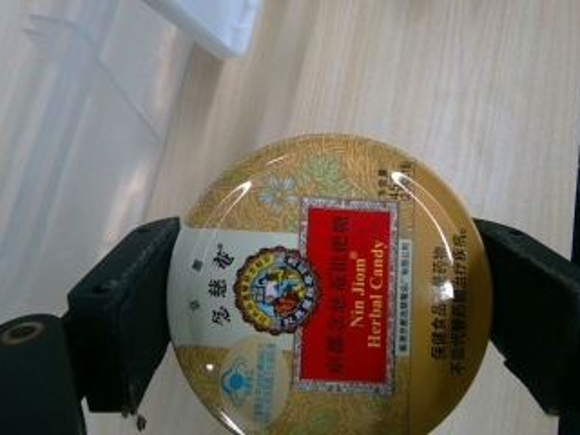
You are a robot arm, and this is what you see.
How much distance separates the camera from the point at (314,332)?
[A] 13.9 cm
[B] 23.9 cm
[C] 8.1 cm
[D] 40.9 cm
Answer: C
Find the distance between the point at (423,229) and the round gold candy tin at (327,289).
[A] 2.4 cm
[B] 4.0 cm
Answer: A
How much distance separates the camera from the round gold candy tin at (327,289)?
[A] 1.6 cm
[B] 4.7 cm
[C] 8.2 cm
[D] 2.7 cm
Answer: C
